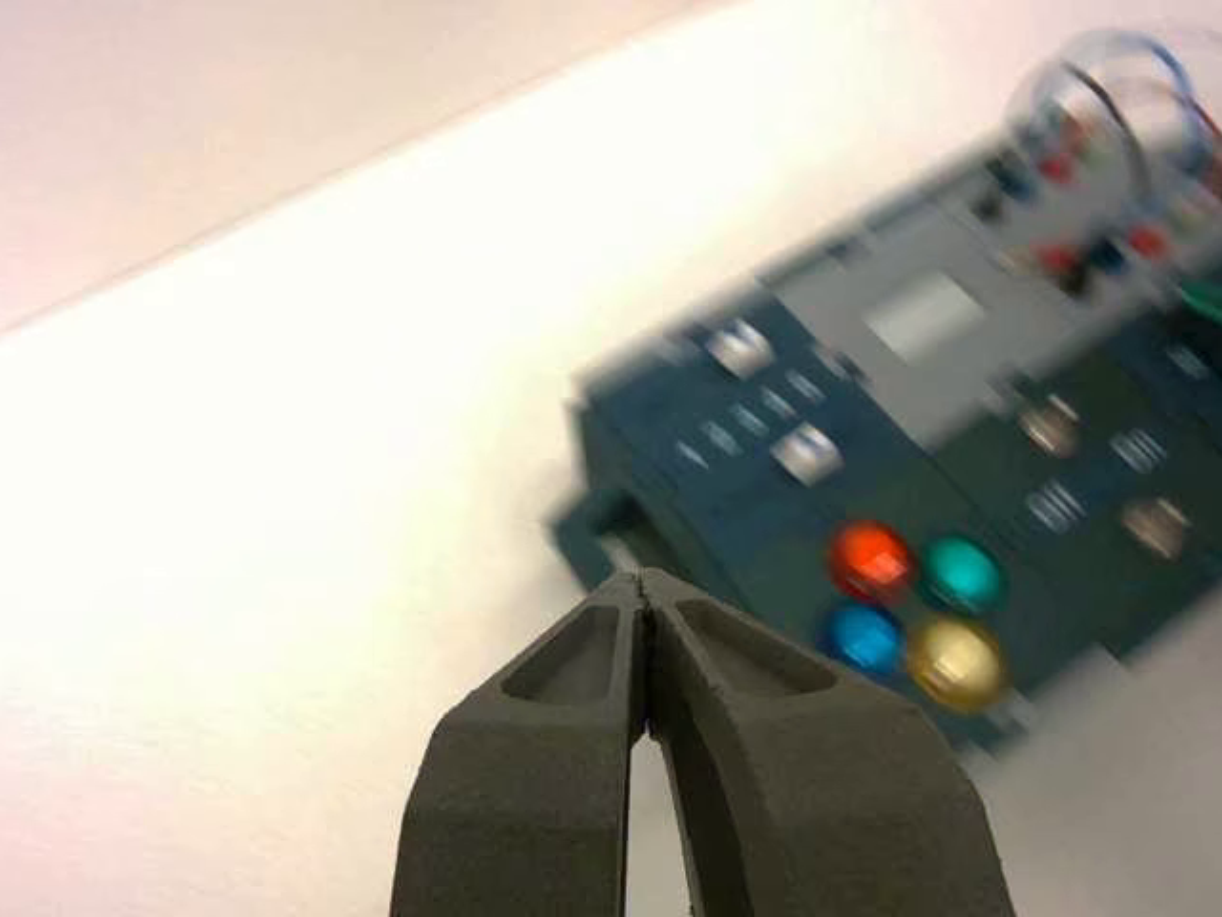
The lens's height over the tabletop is three hundred ninety-six millimetres.
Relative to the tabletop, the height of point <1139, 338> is eighty-six millimetres.
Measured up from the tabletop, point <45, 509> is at zero millimetres.
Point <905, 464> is eighty-six millimetres above the tabletop.
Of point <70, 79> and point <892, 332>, point <892, 332> is lower.
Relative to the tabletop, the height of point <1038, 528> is eighty-six millimetres.
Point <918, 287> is eighty-five millimetres above the tabletop.
